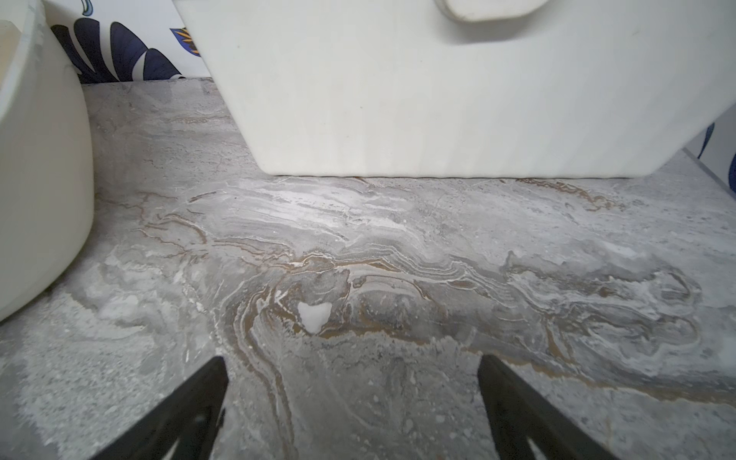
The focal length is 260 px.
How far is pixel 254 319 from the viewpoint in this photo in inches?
6.11

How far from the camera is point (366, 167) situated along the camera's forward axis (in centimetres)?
21.0

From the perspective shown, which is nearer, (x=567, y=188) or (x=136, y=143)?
(x=567, y=188)

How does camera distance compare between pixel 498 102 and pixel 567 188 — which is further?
pixel 567 188

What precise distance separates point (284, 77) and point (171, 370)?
169 millimetres

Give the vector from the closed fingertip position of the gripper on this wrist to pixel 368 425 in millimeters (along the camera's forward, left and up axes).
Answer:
(28, -5, -38)

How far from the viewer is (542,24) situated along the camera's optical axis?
12.2 cm

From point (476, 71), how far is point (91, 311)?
27.0 cm

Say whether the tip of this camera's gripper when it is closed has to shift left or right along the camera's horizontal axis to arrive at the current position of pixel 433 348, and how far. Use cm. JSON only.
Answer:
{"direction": "right", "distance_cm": 4.2}

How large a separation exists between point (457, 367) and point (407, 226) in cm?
9.0

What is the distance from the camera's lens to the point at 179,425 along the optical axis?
0.070 metres

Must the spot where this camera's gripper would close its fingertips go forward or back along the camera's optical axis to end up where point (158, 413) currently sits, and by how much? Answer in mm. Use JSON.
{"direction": "back", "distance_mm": 27}

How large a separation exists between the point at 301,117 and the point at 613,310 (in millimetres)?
221

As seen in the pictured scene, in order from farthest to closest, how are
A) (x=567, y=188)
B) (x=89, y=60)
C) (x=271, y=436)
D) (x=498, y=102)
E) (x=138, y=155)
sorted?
(x=89, y=60)
(x=138, y=155)
(x=567, y=188)
(x=498, y=102)
(x=271, y=436)

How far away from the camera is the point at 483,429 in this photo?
0.119m

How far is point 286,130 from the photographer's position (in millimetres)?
185

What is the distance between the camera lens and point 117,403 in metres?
0.134

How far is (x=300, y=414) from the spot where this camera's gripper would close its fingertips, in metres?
0.055

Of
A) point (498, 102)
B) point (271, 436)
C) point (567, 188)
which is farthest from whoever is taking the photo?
point (567, 188)

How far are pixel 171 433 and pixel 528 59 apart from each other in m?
0.203

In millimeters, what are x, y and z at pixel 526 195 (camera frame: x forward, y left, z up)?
(204, -135, 22)

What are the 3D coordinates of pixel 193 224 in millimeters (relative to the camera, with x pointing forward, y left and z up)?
(203, 128, 1)

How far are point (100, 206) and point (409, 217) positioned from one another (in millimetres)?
260

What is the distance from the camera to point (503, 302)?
0.511 ft

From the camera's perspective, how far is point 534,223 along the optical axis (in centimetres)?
18.8

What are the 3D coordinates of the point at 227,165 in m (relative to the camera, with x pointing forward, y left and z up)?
(0.244, 0.122, 0.052)
